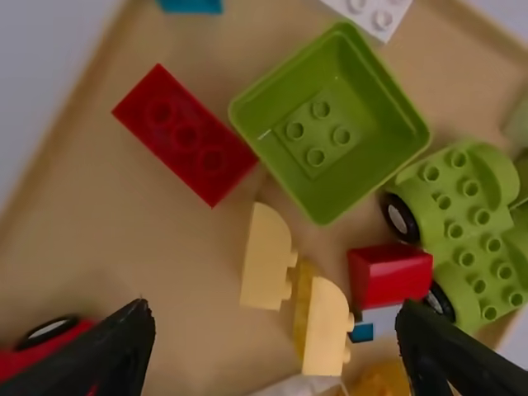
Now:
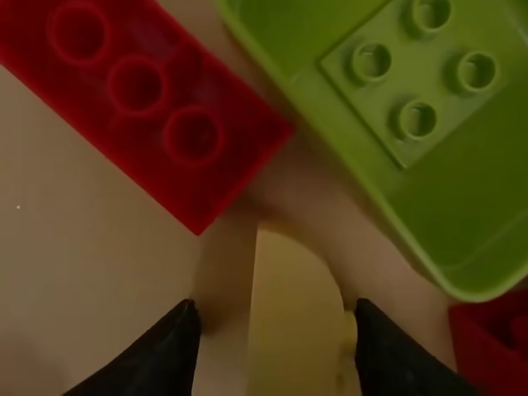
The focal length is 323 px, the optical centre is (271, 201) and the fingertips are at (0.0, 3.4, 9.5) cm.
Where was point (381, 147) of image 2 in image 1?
[301, 169]
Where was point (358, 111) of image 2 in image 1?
[289, 152]
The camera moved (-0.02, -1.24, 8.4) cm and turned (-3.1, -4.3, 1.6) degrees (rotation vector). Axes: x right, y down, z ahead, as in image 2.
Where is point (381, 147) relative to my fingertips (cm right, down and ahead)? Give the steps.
Same point in image 1: (301, 169)
Lens distortion: small
Corrected for the turn = (301, 169) rotated by (3.1, 4.3, -1.6) degrees = (325, 150)
Parallax in x = 325 - 381 = -56 px
Pixels from centre = 325 - 271 = 54 px
Depth = (focal length × move right - pixels from centre × move ahead) / parallax = (323 × (-0.02) - 54 × 8.4) / (-56) = (-6.46 - 453.6) / (-56) = -460.06 / (-56) = 8.2 cm
Right of the camera = (x - centre x) × depth / focal length = (381 - 271) × 8.2 / 323 = 2.8 cm
Down from the camera = (y - centre y) × depth / focal length = (147 - 201) × 8.2 / 323 = -1.4 cm
Offset = (right, down, depth) - fingertips = (2.8, -1.4, 8.2) - (0.0, 3.4, 9.5) = (2.8, -4.8, -1.3) cm
Would the fingertips close on that exact spot? no
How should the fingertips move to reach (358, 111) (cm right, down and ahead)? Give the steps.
Same point in image 1: (289, 152)
Lens distortion: small
Corrected for the turn = (289, 152) rotated by (3.1, 4.3, -1.6) degrees = (312, 133)
Parallax in x = 312 - 358 = -46 px
Pixels from centre = 312 - 271 = 41 px
Depth = (focal length × move right - pixels from centre × move ahead) / parallax = (323 × (-0.02) - 41 × 8.4) / (-46) = (-6.46 - 344.4) / (-46) = -350.86 / (-46) = 7.6 cm
Right of the camera = (x - centre x) × depth / focal length = (358 - 271) × 7.6 / 323 = 2.0 cm
Down from the camera = (y - centre y) × depth / focal length = (111 - 201) × 7.6 / 323 = -2.1 cm
Offset = (right, down, depth) - fingertips = (2.0, -2.1, 7.6) - (0.0, 3.4, 9.5) = (2.0, -5.5, -1.9) cm
Would the fingertips close on that exact spot? no
